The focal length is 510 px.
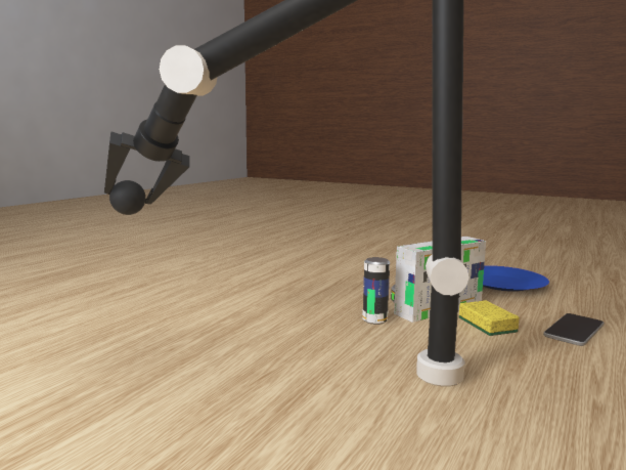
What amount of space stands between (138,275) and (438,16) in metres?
1.037

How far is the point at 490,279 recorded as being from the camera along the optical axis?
4.571 ft

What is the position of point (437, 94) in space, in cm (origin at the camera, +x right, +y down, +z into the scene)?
(18.1, -20.4, 74.3)

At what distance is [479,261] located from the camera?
116.4cm

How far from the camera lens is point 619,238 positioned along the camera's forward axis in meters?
1.978

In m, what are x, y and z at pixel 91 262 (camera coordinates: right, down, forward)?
(-0.669, 0.084, 1.537)

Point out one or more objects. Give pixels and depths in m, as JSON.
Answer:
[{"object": "phone", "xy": [574, 329], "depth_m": 1.031}, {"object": "ball", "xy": [127, 198], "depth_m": 0.811}, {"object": "can", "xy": [375, 290], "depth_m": 1.049}, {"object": "plate", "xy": [511, 279], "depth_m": 1.395}]

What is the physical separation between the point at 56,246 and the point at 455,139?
1488 mm

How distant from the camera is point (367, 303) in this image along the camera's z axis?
106.2cm

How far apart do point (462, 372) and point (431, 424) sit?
0.467 feet

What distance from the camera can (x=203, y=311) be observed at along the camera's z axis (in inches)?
44.56

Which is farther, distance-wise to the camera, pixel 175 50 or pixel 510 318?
pixel 510 318

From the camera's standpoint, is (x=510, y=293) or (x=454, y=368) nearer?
(x=454, y=368)

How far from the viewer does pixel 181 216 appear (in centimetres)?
236.7

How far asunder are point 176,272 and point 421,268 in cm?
71.7

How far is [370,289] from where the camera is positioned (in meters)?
1.052

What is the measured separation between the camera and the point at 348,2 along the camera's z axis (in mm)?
690

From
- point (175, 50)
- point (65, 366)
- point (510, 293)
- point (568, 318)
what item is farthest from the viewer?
point (510, 293)
